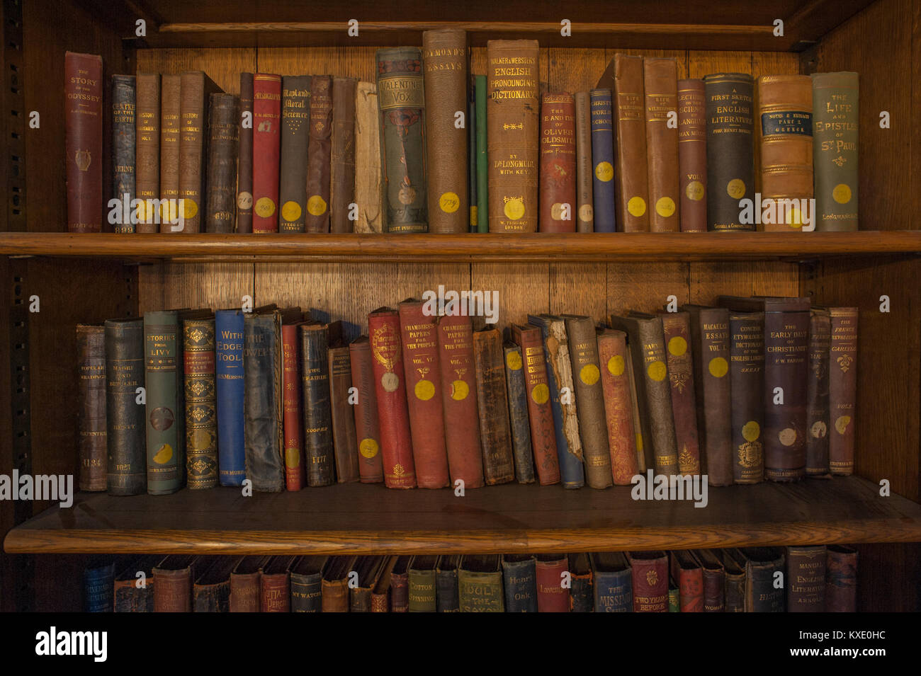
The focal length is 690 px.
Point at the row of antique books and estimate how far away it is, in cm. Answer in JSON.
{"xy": [464, 150], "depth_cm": 73.5}
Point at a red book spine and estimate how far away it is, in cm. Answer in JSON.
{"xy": [424, 396], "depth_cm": 75.7}
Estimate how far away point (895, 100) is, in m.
0.749
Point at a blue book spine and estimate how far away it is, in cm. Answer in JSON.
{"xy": [229, 395], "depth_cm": 77.0}
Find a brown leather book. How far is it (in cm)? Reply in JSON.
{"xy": [445, 128], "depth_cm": 72.8}
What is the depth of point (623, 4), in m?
0.801
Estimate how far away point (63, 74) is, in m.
0.751
